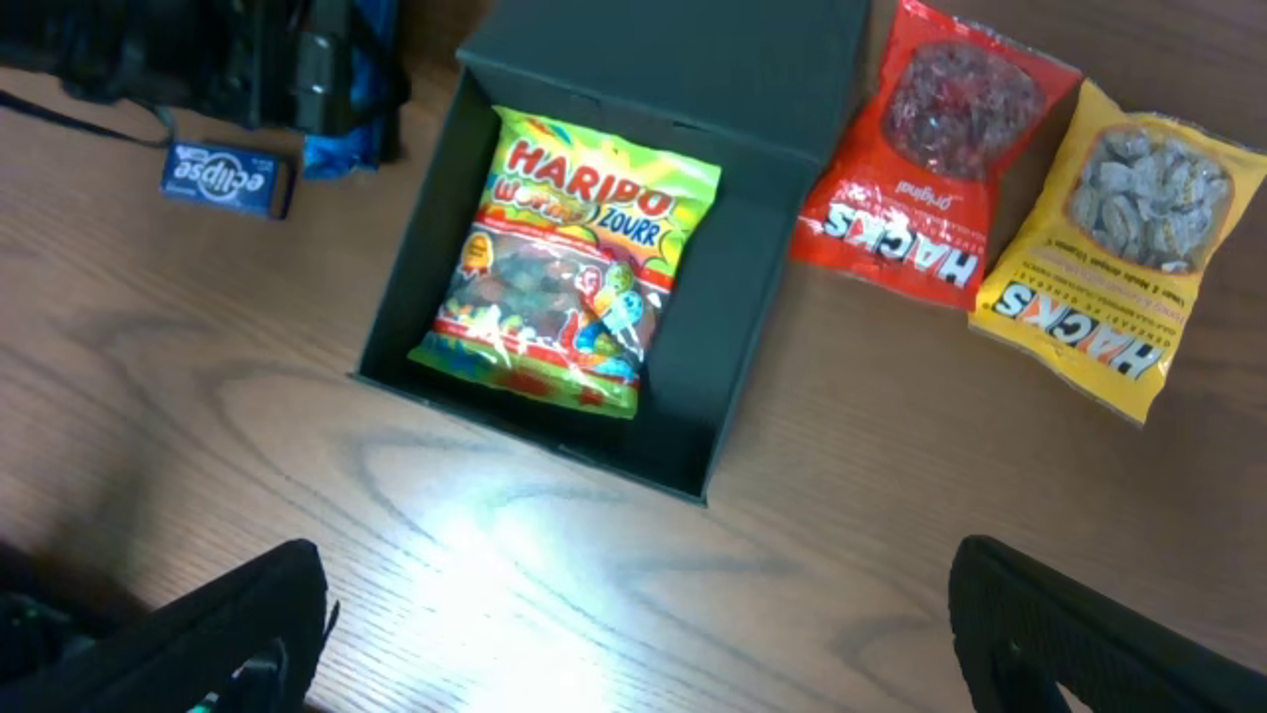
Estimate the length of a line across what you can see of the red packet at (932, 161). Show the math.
Physical size ≈ 8.9 cm
Edges: (853, 125), (997, 192)
Size in pixels = sqrt((997 - 853)^2 + (192 - 125)^2) = 159 px
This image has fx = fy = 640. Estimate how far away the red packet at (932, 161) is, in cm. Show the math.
Distance from the camera = focal length * physical size / size in pixels = 640 * 8.9 / 159 = 35.8 cm
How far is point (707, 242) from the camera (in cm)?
40.0
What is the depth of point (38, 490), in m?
0.439
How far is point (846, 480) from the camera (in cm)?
38.8
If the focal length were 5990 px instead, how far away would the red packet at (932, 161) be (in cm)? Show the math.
Distance from the camera = focal length * physical size / size in pixels = 5990 * 8.9 / 159 = 335.3 cm
